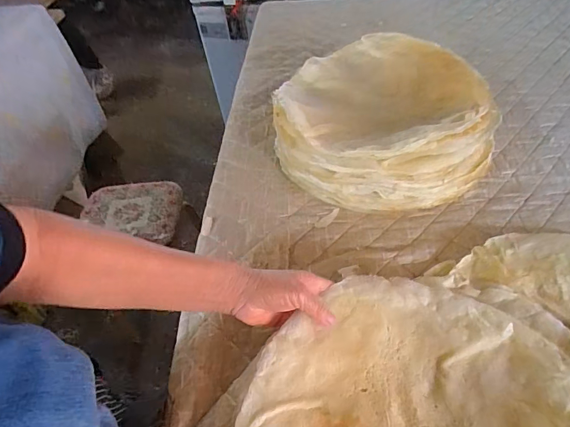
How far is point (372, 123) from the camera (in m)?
0.628
